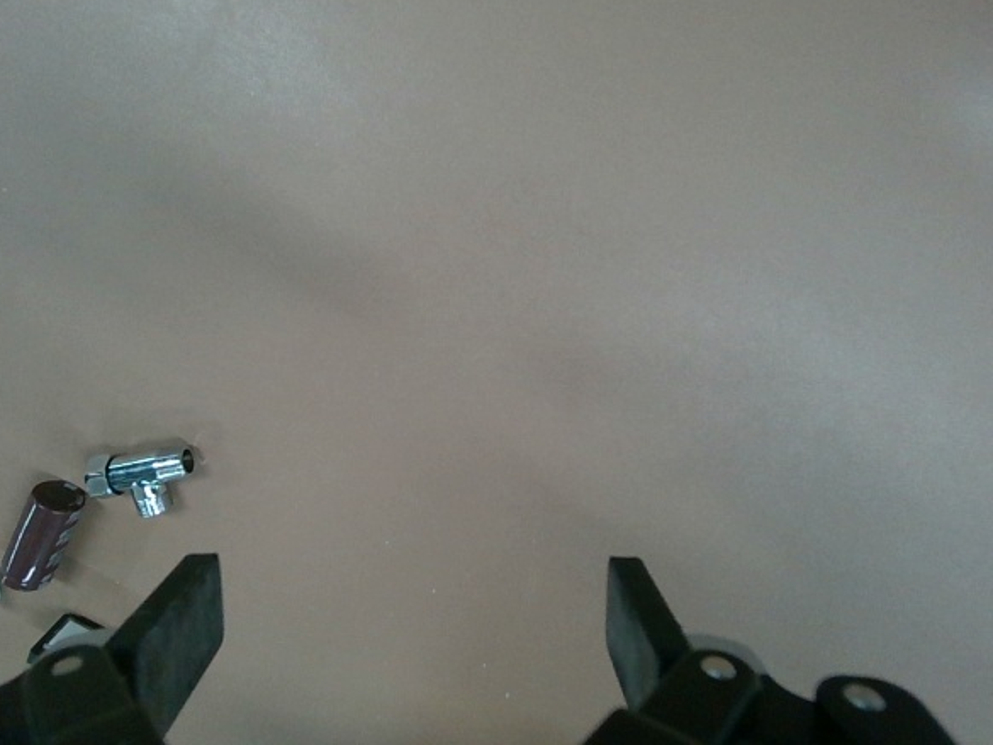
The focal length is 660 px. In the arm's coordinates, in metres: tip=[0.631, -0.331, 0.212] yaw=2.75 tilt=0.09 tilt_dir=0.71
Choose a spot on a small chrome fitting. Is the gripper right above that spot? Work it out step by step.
Small chrome fitting: at (143, 479)
Spot straight below the gripper: (452, 391)
Error right in the image ≈ -0.179 m
Error up in the image ≈ -0.049 m
Image right, in the arm's axes = (cos(yaw), sin(yaw)) = (cos(2.75), sin(2.75)) = (-0.924, 0.382)
Image up, in the arm's axes = (-sin(yaw), cos(yaw)) = (-0.382, -0.924)
Move = error right × image right + error up × image up = -0.179 × (-0.924, 0.382) + (-0.049) × (-0.382, -0.924) = (0.184, -0.023) m
New position = tip + move = (0.631, -0.331) + (0.184, -0.023) = (0.815, -0.354) m
Distance to move = √(0.184² + (-0.023)²) = 0.185 m
Lined up (within 0.02 m)? 0.185 ≥ 0.02, so no
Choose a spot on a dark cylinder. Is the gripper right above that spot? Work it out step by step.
Dark cylinder: at (43, 533)
Spot straight below the gripper: (452, 391)
Error right in the image ≈ -0.241 m
Error up in the image ≈ -0.081 m
Image right, in the arm's axes = (cos(yaw), sin(yaw)) = (cos(2.75), sin(2.75)) = (-0.924, 0.382)
Image up, in the arm's axes = (-sin(yaw), cos(yaw)) = (-0.382, -0.924)
Move = error right × image right + error up × image up = -0.241 × (-0.924, 0.382) + (-0.081) × (-0.382, -0.924) = (0.254, -0.017) m
New position = tip + move = (0.631, -0.331) + (0.254, -0.017) = (0.885, -0.348) m
Distance to move = √(0.254² + (-0.017)²) = 0.255 m
Lined up (within 0.02 m)? 0.255 ≥ 0.02, so no
